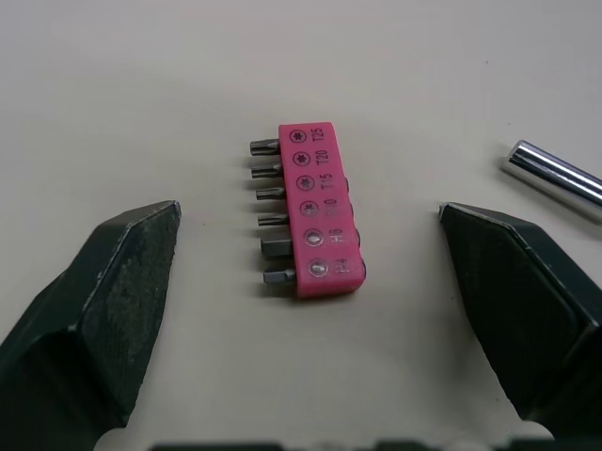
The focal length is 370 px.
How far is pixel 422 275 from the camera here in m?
0.097

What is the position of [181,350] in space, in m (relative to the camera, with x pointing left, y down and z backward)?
(0.029, 0.030, -0.088)

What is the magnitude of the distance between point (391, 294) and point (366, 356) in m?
0.017

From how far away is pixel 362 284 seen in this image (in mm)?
92

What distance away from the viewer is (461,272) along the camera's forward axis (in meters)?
0.095

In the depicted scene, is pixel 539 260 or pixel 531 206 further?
pixel 531 206

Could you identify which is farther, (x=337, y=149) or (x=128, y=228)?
(x=337, y=149)

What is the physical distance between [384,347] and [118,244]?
0.063 m

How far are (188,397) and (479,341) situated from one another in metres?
0.070

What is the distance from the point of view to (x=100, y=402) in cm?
6.1

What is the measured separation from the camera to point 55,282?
6.0cm

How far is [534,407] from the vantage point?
0.066m

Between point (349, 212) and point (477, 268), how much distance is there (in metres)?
0.033

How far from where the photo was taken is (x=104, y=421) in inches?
2.52

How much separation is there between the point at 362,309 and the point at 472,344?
0.092ft

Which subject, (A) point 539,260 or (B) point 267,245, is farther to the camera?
(B) point 267,245

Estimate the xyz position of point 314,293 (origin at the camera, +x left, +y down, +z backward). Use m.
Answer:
(-0.003, 0.017, -0.091)

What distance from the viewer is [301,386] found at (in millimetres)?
86

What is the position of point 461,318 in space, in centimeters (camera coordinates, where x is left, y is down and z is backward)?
(-4.1, 2.4, -9.3)

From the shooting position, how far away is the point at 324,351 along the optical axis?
0.089 metres
